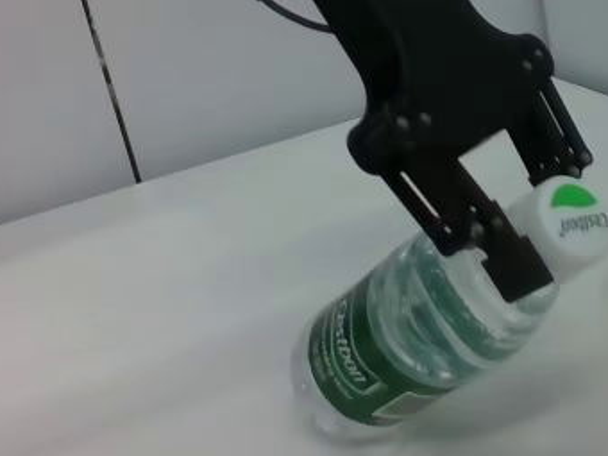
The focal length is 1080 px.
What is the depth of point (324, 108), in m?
0.931
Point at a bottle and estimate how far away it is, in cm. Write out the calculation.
Pixel: (422, 322)
Edge pixels: (412, 241), (490, 366)
Span in the image = sqrt((490 - 412)**2 + (366 - 241)**2) = 147 px
Physical span ~ 5.6 cm
Depth = focal length * physical span / span in the image = 1080 * 5.6 / 147 = 41.1 cm
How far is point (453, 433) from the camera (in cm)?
47.5
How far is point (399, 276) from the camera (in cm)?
41.2
